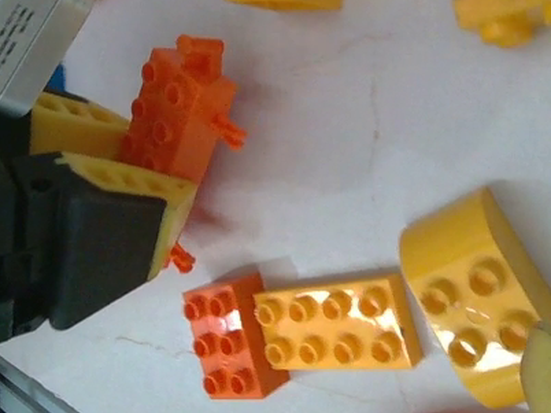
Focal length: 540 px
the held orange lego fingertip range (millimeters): 123
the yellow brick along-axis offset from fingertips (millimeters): 80
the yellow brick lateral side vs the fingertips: right
